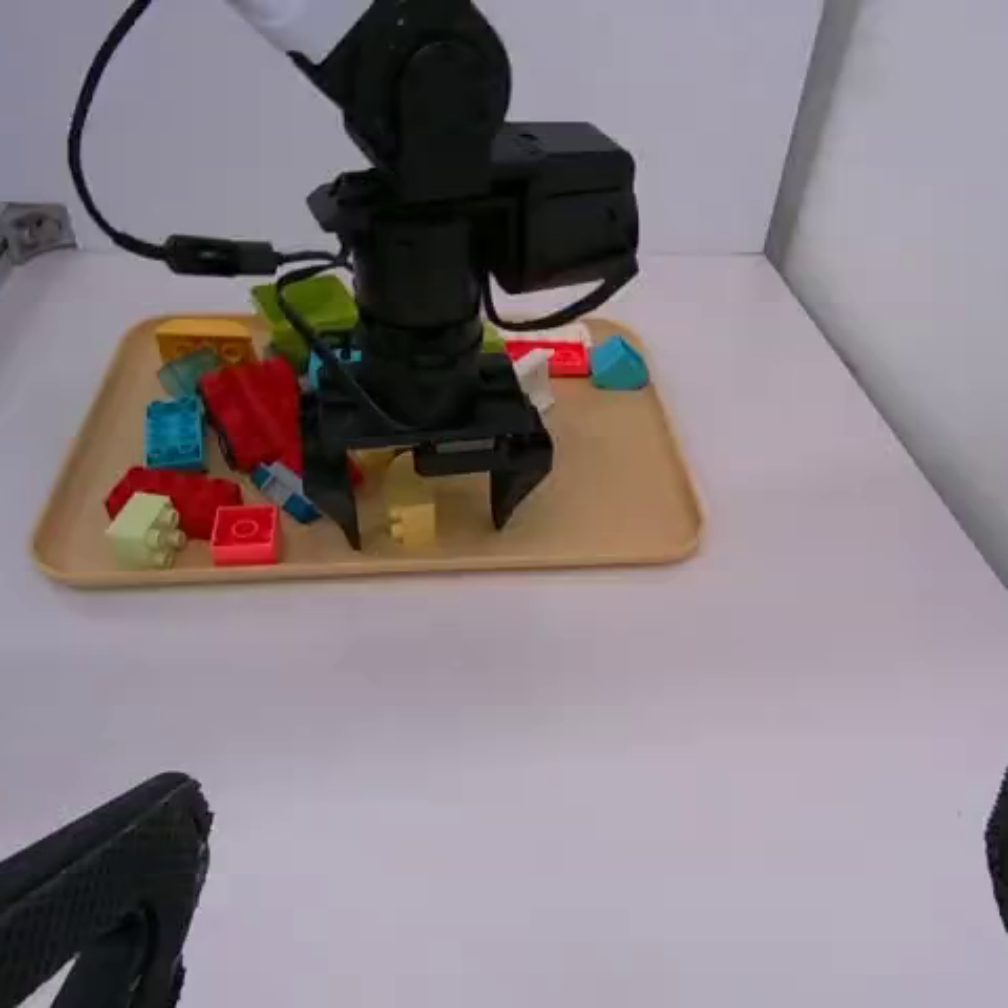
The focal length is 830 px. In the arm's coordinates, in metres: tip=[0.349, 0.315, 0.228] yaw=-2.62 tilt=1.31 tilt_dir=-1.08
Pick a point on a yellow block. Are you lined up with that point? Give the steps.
Yellow block: pixel (412, 523)
Going straight down, the gripper lands: below the image
Gap right in the image ~ -0.081 m
Gap up in the image ~ 0.299 m
Image right, in the arm's axes = (cos(yaw), sin(yaw)) = (cos(-2.62), sin(-2.62)) = (-0.867, -0.498)
Image up, in the arm's axes = (-sin(yaw), cos(yaw)) = (0.498, -0.867)
Move = gap right * image right + gap up * image up = -0.081 * (-0.867, -0.498) + 0.299 * (0.498, -0.867) = (0.219, -0.219) m
New position = tip + move = (0.349, 0.315) + (0.219, -0.219) = (0.568, 0.096) m
Length of the move = sqrt(0.219**2 + (-0.219)**2) = 0.310 m
Lined up (within 0.02 m)? 0.310 >= 0.02, so no
